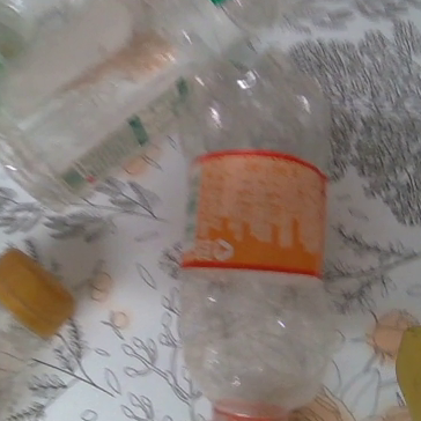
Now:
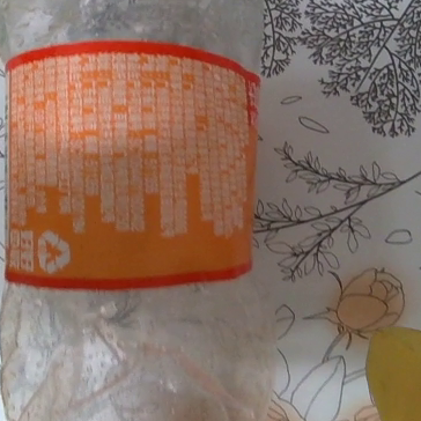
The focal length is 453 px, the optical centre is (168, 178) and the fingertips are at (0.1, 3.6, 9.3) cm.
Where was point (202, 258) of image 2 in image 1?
[299, 261]
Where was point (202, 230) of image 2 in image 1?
[299, 247]
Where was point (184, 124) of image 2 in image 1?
[292, 193]
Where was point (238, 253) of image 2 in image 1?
[316, 264]
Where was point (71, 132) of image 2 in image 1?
[236, 191]
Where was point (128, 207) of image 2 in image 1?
[264, 230]
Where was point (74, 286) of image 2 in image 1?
[234, 267]
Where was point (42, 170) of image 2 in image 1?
[219, 209]
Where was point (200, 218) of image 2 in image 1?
[298, 240]
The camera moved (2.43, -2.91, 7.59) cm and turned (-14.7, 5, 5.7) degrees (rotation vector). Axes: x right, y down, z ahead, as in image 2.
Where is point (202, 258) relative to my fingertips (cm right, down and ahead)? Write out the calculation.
In image 1: (299, 261)
Lens distortion: small
Corrected for the turn = (299, 261) rotated by (14.7, -5, -5.7) degrees = (257, 132)
Disparity in y = 132 - 258 = -126 px
Pixels from centre = 132 - 178 = -46 px
Depth = (focal length * move down - pixels from centre * move ahead) / disparity = (453 * (-2.91) - (-46) * 7.59) / (-126) = (-1318.23 - (-349.14)) / (-126) = -969.09 / (-126) = 7.7 cm
Right of the camera = (x - centre x) * depth / focal length = (202 - 168) * 7.7 / 453 = 0.6 cm
Down from the camera = (y - centre y) * depth / focal length = (258 - 178) * 7.7 / 453 = 1.4 cm
Offset = (right, down, depth) - fingertips = (0.6, 1.4, 7.7) - (0.1, 3.6, 9.3) = (0.5, -2.2, -1.6) cm
If I closed now, would that point be between the fingertips? no
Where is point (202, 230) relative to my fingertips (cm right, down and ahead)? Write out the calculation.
In image 1: (299, 247)
Lens distortion: small
Corrected for the turn = (299, 247) rotated by (14.7, -5, -5.7) degrees = (257, 119)
Disparity in y = 119 - 230 = -111 px
Pixels from centre = 119 - 178 = -59 px
Depth = (focal length * move down - pixels from centre * move ahead) / disparity = (453 * (-2.91) - (-59) * 7.59) / (-111) = (-1318.23 - (-447.81)) / (-111) = -870.42 / (-111) = 7.8 cm
Right of the camera = (x - centre x) * depth / focal length = (202 - 168) * 7.8 / 453 = 0.6 cm
Down from the camera = (y - centre y) * depth / focal length = (230 - 178) * 7.8 / 453 = 0.9 cm
Offset = (right, down, depth) - fingertips = (0.6, 0.9, 7.8) - (0.1, 3.6, 9.3) = (0.5, -2.7, -1.5) cm
If I closed now, would that point be between the fingertips? no
